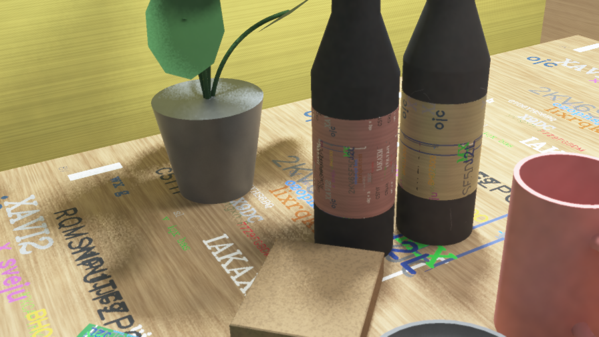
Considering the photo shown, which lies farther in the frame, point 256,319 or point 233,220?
point 233,220

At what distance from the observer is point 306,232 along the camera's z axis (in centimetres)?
53.1

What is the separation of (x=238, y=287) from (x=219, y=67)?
19.0 cm

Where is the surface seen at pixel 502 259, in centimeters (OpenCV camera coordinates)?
(12.3, 5.5, 40.9)

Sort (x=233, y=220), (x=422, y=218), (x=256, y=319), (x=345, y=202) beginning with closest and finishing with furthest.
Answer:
(x=256, y=319) → (x=345, y=202) → (x=422, y=218) → (x=233, y=220)

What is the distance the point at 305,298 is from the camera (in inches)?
16.72

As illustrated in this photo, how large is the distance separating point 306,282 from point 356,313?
0.044 meters

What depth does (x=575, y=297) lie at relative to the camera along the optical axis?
1.230ft

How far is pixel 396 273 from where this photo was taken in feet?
1.576

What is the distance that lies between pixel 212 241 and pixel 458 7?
0.819 feet

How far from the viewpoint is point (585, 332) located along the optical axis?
378 millimetres

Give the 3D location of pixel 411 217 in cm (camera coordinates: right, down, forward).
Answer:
(8.4, 3.7, 50.8)

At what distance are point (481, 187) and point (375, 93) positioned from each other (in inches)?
7.88

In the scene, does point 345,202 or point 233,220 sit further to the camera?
point 233,220

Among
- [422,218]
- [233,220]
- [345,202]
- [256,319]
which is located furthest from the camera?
[233,220]

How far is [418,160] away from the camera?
1.587 feet

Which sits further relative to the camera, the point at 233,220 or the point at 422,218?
the point at 233,220

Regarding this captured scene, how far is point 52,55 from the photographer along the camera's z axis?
2.276 ft

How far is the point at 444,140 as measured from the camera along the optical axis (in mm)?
468

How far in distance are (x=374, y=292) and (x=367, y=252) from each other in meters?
0.039

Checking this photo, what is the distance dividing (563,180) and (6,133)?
1.809 ft

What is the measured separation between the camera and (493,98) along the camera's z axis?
0.763m

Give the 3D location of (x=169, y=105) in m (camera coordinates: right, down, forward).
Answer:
(-0.106, -0.051, 0.549)
